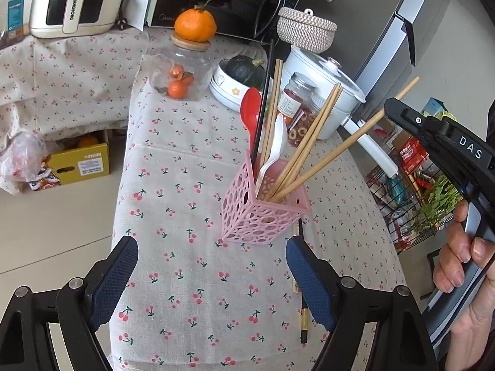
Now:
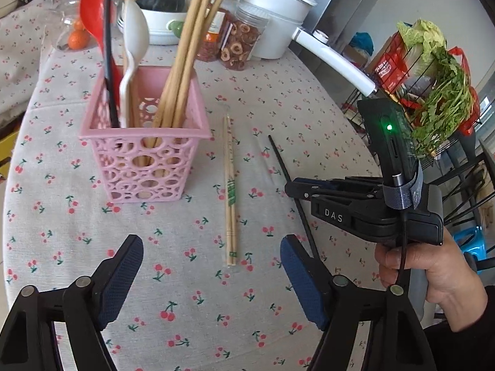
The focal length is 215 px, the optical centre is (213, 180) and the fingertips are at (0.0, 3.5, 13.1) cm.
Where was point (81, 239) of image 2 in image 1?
[199, 262]
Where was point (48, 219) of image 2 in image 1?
[171, 244]
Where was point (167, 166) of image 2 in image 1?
[277, 225]
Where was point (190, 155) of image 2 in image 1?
[293, 221]
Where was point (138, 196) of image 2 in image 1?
[243, 239]
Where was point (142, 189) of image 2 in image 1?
[251, 235]
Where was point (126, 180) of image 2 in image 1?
[248, 228]
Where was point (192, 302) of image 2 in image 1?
[269, 312]
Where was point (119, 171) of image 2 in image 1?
[249, 223]
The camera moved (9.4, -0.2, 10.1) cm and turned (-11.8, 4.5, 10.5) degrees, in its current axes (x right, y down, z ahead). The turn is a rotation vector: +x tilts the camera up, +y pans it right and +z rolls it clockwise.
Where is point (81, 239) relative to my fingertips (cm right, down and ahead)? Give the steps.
Match in image 1: (199, 262)
Lens distortion: too large to triangulate
Depth by eye ~ 15.9 cm
Right of the camera ~ -11.6 cm
Down from the camera ~ 5.2 cm
Offset = (right, down, depth) - fingertips = (-11.6, 5.2, 15.9) - (0.0, 3.5, 13.1) = (-11.6, 1.7, 2.8) cm
Would the fingertips close on that exact spot? no
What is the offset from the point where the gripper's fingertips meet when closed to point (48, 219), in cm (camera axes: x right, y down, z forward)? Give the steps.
Match in image 1: (171, 244)
Lens distortion: too large to triangulate
Depth by eye ~ 15.5 cm
Right of the camera ~ -15.4 cm
Down from the camera ~ 3.6 cm
Offset = (right, down, depth) - fingertips = (-15.4, 3.6, 15.5) - (0.0, 3.5, 13.1) = (-15.4, 0.1, 2.4) cm
Would the fingertips close on that exact spot? no
